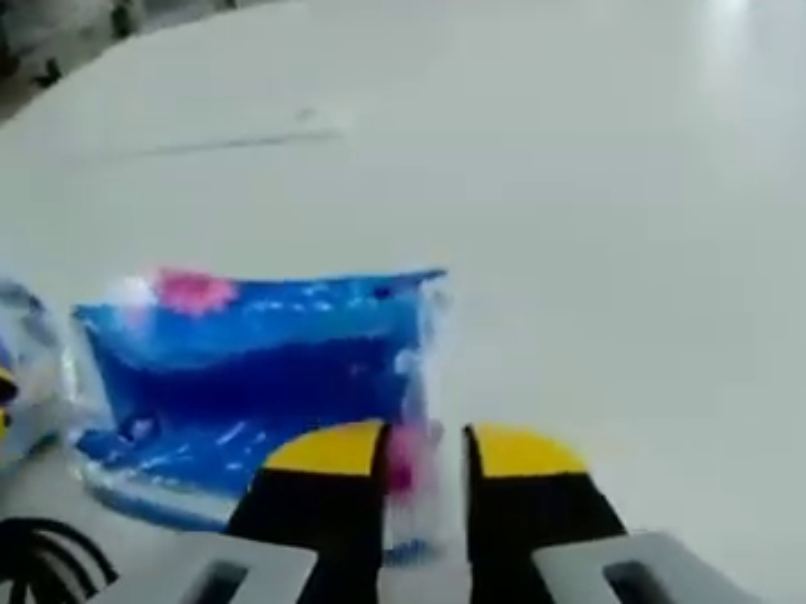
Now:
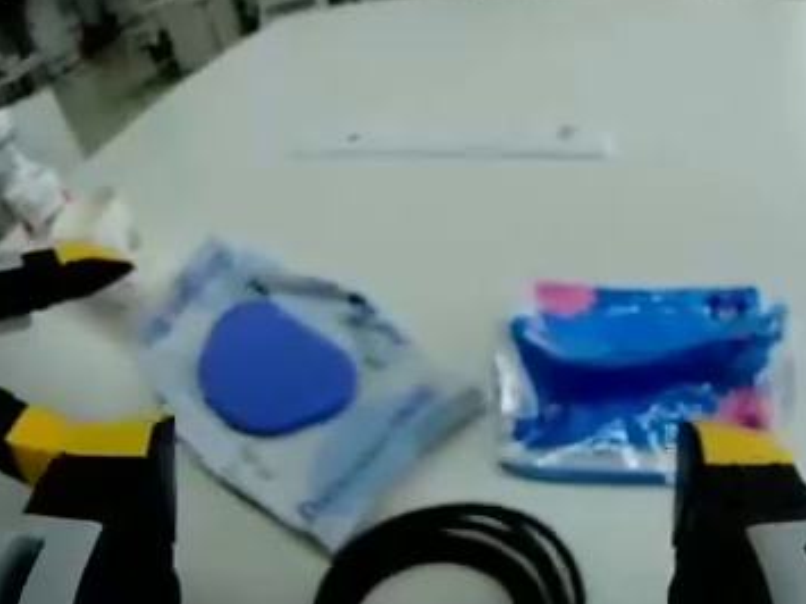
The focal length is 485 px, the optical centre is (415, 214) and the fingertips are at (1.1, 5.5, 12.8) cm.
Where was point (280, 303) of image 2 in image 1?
out of view
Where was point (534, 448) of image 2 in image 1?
[112, 466]
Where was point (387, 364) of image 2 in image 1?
[29, 366]
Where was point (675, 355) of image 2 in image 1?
[259, 358]
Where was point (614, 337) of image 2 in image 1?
[207, 339]
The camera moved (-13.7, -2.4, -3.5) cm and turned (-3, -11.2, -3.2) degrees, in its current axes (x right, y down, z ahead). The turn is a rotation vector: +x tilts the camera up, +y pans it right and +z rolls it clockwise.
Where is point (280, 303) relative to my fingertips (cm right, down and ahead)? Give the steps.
Same point in image 1: out of view, so can't triangulate
Depth ≈ 28.9 cm
Right of the camera ≈ -8.4 cm
Down from the camera ≈ 5.5 cm
Offset = (right, down, depth) - fingertips = (-8.4, 5.5, 28.9) - (1.1, 5.5, 12.8) = (-9.5, 0.0, 16.1) cm
Would closing now pinch that exact spot? no
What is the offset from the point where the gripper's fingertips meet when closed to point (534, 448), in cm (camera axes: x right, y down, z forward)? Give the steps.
Same point in image 1: (112, 466)
Lens distortion: too large to triangulate
Depth ≈ 18.8 cm
Right of the camera ≈ 5.2 cm
Down from the camera ≈ 10.1 cm
Offset = (right, down, depth) - fingertips = (5.2, 10.1, 18.8) - (1.1, 5.5, 12.8) = (4.1, 4.6, 6.0) cm
Would closing now pinch that exact spot? no
